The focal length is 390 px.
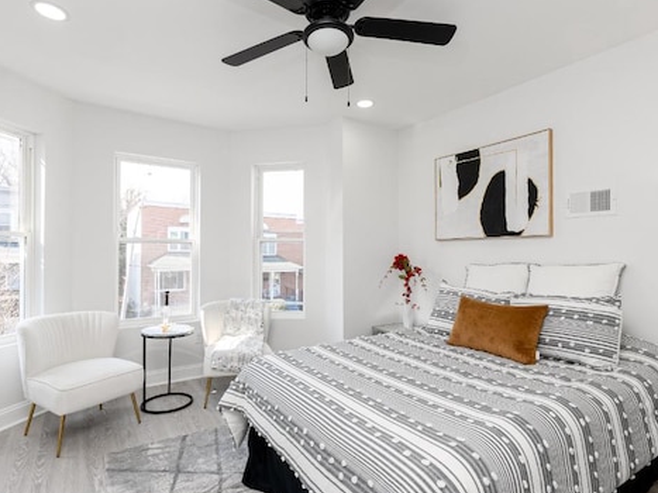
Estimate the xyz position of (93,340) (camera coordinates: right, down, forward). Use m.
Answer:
(-1.96, 0.78, 3.23)

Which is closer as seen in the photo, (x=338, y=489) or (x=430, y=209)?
(x=338, y=489)

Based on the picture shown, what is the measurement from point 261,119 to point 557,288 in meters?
3.02

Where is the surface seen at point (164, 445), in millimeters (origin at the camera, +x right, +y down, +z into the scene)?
(-1139, 1381, 2669)

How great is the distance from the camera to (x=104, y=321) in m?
3.30

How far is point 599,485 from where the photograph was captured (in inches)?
59.8

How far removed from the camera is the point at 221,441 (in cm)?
273

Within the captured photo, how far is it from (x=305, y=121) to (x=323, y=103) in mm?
549

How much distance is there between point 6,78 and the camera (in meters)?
2.95

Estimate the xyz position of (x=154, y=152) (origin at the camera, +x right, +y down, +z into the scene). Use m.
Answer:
(-1.75, -0.94, 3.91)

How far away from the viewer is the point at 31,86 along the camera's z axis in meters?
3.13

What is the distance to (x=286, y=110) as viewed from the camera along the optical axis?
3.68 m

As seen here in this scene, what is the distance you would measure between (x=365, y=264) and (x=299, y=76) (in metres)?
1.86

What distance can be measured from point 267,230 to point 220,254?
58 cm

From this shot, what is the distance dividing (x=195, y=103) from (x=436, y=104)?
217cm

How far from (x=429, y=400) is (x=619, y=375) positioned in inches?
41.4

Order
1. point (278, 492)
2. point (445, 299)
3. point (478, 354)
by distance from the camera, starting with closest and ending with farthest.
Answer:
point (278, 492) → point (478, 354) → point (445, 299)

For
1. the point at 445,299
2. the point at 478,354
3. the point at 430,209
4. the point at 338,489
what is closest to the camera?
the point at 338,489

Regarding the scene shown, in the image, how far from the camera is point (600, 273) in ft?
8.09

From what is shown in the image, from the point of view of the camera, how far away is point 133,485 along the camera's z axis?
2.22 meters

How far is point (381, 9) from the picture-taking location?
2131 mm

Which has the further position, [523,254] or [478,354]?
[523,254]

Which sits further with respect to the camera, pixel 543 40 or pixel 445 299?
pixel 445 299
